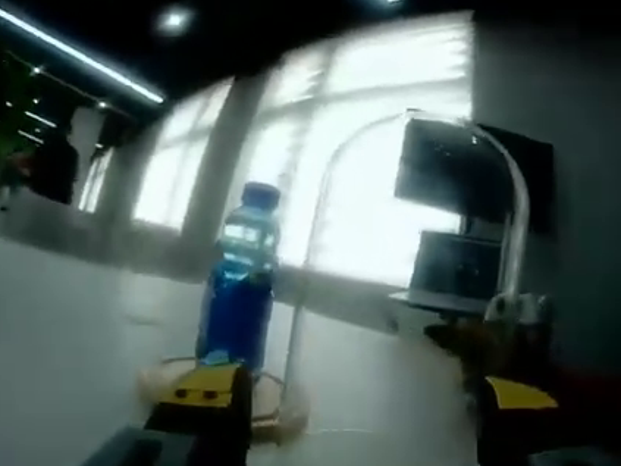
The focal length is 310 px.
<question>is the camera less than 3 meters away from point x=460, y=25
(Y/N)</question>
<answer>Y.</answer>
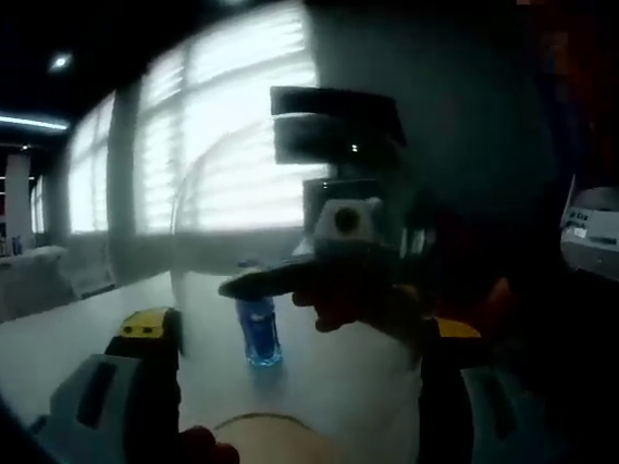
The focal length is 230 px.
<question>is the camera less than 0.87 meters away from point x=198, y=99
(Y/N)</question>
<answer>N.</answer>
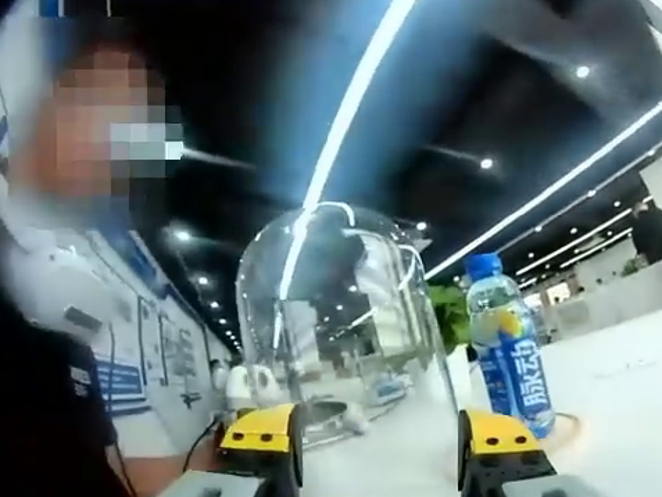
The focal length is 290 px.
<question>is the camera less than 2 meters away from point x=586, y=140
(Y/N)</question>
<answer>N.</answer>
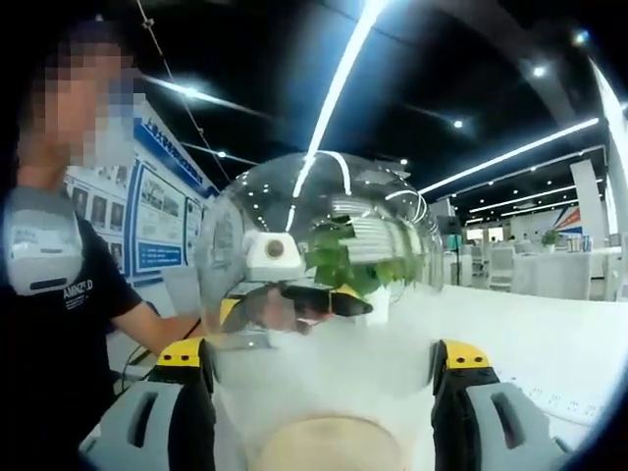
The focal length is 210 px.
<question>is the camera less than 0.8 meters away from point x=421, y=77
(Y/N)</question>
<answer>N.</answer>
